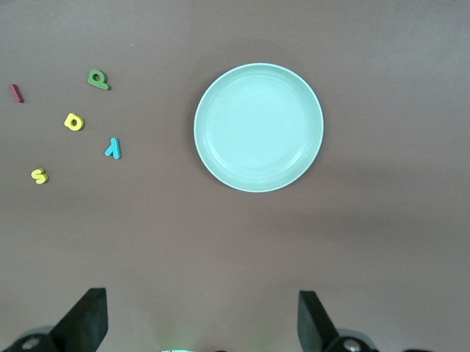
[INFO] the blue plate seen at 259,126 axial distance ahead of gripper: 369 mm.
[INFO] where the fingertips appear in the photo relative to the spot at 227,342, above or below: Above.
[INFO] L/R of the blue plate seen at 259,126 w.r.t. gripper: Right.
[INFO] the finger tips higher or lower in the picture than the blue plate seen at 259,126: Lower.
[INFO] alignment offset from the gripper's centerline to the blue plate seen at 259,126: Right 67 mm and up 101 mm.
